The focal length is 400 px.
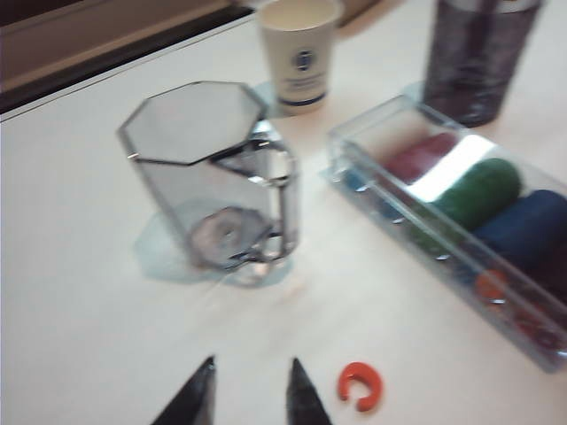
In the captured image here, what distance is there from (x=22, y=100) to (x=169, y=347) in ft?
1.28

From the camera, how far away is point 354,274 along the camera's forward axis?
10.38 inches

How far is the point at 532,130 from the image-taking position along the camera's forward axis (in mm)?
344

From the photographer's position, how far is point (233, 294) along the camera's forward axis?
0.861 feet

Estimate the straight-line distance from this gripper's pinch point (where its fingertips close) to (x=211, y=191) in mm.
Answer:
131

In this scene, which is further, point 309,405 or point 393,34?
point 393,34

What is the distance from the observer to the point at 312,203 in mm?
311

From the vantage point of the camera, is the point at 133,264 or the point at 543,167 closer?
the point at 133,264

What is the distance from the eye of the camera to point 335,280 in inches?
10.34

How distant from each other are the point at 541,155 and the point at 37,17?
22.59 inches

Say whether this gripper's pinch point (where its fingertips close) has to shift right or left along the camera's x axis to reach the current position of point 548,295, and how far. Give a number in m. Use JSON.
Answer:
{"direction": "right", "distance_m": 0.135}

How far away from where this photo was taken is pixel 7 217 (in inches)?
13.11

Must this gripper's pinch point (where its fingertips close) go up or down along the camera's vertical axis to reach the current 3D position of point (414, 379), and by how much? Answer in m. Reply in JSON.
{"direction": "down", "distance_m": 0.051}

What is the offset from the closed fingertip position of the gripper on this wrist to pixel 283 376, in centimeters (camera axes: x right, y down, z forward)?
(0.5, 5.3, 12.9)

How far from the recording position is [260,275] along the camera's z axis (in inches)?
10.64

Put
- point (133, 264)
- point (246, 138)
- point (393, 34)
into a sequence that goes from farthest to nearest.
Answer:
point (393, 34) → point (133, 264) → point (246, 138)

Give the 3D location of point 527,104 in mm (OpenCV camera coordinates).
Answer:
(216, -99, 369)

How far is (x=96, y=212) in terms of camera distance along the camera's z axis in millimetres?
327

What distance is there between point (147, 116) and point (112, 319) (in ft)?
0.43

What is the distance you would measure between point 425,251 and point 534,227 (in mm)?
64

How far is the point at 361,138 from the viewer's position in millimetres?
294

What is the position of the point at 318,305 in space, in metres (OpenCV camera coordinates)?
(0.017, 0.057, 0.252)

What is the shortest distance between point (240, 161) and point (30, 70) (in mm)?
464

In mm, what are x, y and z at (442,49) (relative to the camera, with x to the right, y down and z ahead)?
(119, -129, 317)

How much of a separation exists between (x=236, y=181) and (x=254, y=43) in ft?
1.18

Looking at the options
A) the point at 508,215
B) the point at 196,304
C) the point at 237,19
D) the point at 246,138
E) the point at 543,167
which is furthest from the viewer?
the point at 237,19

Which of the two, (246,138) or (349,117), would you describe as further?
(349,117)
